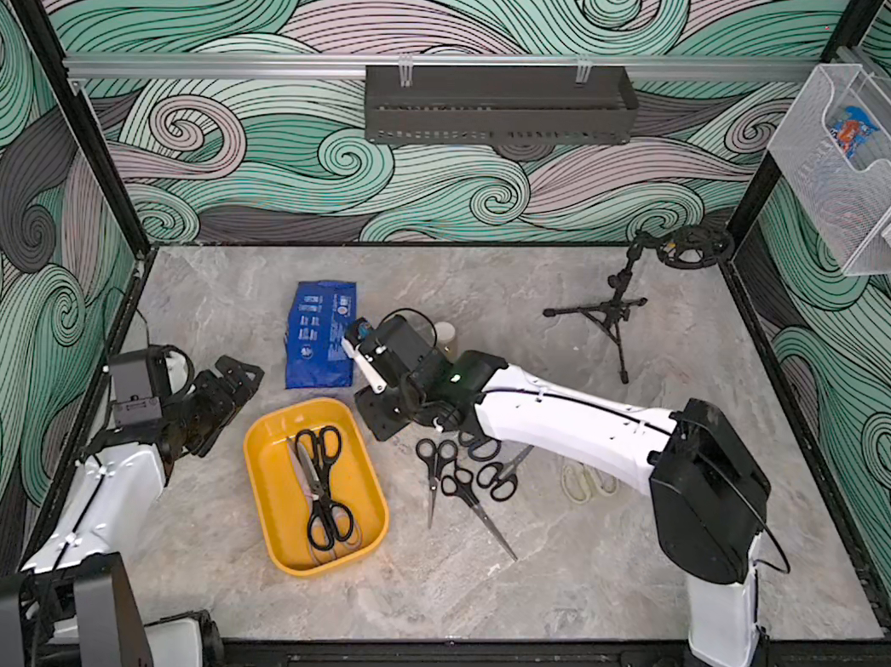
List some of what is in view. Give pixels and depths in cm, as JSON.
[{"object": "small black scissors", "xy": [502, 479], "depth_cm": 92.3}, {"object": "black mini tripod stand", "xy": [708, 248], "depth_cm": 83.5}]
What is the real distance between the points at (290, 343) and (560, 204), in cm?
58.6
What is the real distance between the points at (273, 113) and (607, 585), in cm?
88.4
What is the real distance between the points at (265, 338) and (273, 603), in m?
0.44
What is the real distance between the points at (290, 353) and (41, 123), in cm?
52.4
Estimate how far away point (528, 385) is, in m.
0.60
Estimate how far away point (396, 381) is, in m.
0.67
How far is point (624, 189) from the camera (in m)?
1.19
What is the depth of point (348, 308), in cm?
110.5
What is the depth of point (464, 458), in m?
0.95
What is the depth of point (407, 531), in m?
0.88
